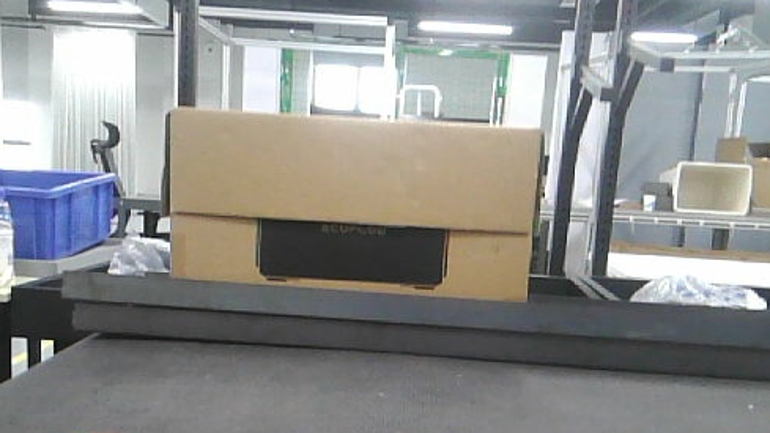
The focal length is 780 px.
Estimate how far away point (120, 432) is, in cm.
66.7
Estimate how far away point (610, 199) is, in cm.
185.8
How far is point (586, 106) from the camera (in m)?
1.786
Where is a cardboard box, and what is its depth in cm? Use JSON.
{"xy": [303, 200], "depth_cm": 94.1}
